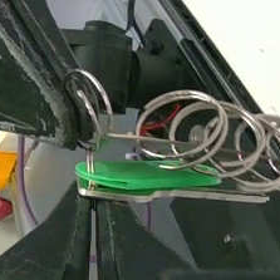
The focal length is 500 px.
What depth does the camera see the surface at (x=228, y=38) at?
50.6 cm
How far is the key at (x=156, y=174) from me, looking through this camera?
12.4 cm
Report the depth value at the surface at (x=161, y=39).
59.8 cm
Give me the direct distance from the surface at (x=39, y=245) to the key at (x=156, y=174).
4.1 cm
Camera-to-surface at (x=36, y=236) range?
9.7 cm
